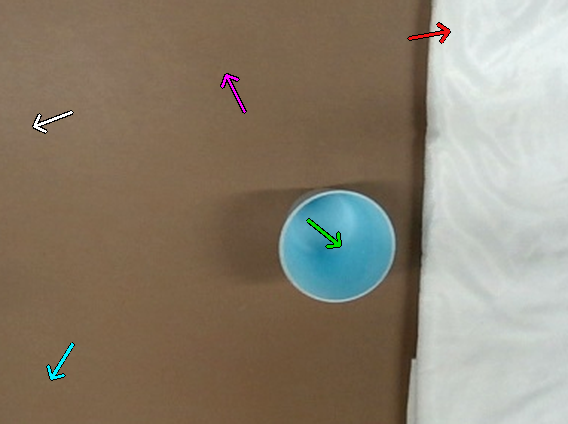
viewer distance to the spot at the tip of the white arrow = 17.3in.
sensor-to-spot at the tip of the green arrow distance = 18.5in.
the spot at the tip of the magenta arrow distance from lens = 17.4in.
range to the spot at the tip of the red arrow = 17.3in.
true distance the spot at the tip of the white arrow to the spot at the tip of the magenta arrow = 6.1in.
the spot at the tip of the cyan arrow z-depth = 18.9in.
